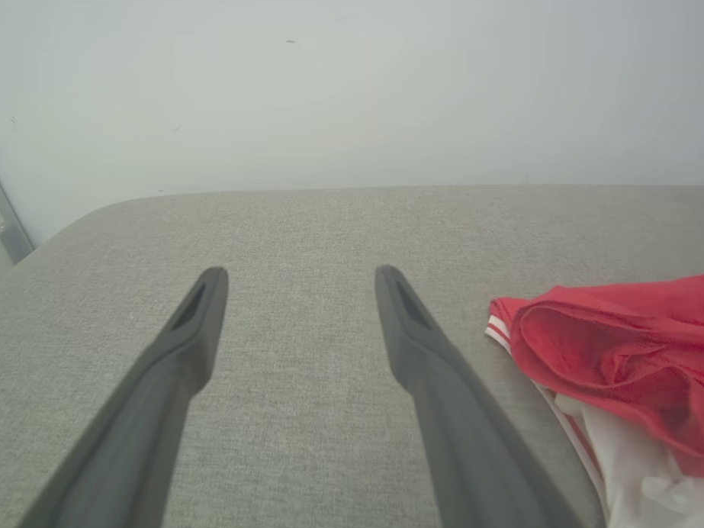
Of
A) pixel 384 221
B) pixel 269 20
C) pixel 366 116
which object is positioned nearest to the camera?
pixel 384 221

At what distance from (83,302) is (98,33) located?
47.9cm

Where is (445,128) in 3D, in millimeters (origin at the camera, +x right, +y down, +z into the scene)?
(148, -215, 595)

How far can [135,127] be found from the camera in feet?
1.97

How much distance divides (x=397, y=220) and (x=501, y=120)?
32.7 cm

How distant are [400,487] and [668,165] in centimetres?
70.9

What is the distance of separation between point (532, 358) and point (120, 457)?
0.683 feet

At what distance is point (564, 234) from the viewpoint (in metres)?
0.35

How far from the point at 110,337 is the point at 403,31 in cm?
52.6

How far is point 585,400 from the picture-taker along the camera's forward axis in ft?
0.61

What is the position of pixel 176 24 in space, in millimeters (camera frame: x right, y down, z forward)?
(-260, -357, 511)

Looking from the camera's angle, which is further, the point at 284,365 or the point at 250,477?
the point at 284,365

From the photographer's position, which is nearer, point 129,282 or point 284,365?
point 284,365

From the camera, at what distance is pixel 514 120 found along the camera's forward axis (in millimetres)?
587

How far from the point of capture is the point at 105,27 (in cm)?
50.9

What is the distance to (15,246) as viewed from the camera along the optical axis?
27.91 inches

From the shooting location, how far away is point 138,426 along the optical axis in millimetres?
59

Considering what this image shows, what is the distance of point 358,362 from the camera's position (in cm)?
23.7

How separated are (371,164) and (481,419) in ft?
1.97

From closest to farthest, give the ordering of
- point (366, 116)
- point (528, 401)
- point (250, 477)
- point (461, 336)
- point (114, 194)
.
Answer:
point (250, 477), point (528, 401), point (461, 336), point (366, 116), point (114, 194)

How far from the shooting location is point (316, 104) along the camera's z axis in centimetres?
57.7

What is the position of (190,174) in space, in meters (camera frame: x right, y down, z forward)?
(-0.296, -0.165, 0.651)

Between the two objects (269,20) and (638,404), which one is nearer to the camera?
(638,404)
